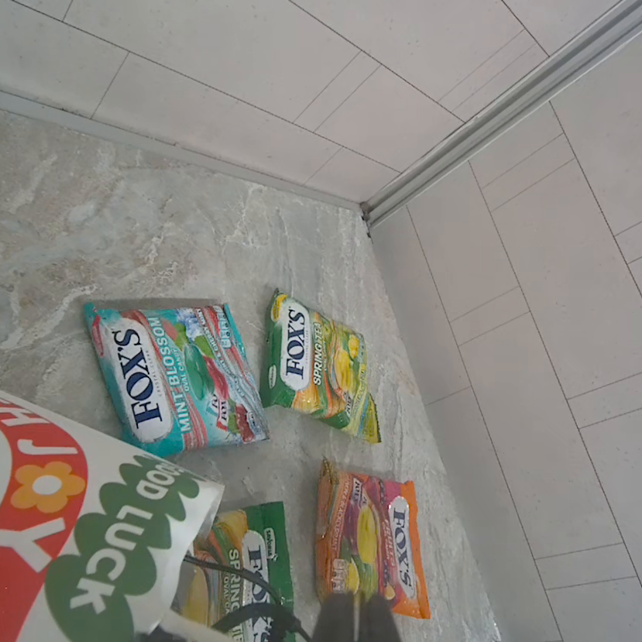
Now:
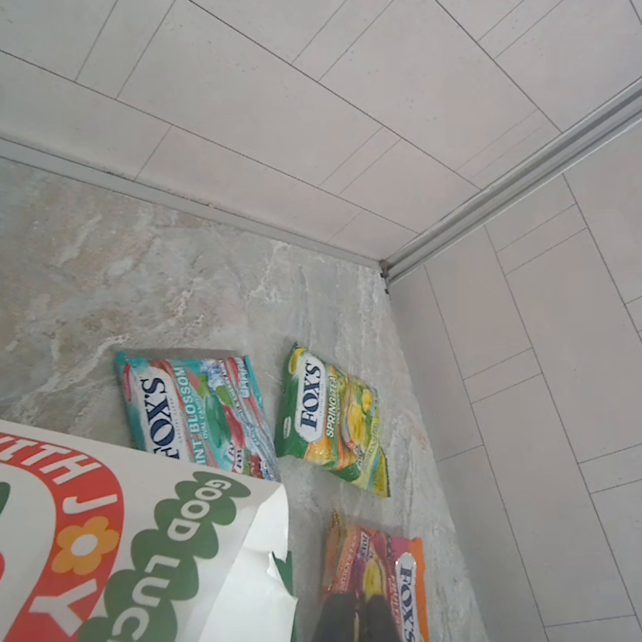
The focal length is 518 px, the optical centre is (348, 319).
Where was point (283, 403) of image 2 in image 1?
[266, 351]
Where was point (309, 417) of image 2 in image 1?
[294, 364]
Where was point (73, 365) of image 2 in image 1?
[37, 319]
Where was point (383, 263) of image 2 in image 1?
[364, 205]
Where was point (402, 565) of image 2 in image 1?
[395, 509]
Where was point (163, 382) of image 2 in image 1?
[137, 333]
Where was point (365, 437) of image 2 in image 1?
[353, 383]
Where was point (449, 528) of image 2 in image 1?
[439, 469]
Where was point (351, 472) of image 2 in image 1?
[340, 420]
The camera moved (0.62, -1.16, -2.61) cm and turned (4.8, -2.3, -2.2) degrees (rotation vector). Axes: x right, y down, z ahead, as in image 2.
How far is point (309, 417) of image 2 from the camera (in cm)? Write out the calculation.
In image 1: (294, 364)
Lens distortion: small, but non-square pixels can throw off triangulation
Estimated depth ≈ 60.1 cm
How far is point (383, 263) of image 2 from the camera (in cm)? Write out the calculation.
In image 1: (364, 205)
Lens distortion: small, but non-square pixels can throw off triangulation
Estimated depth ≈ 92.0 cm
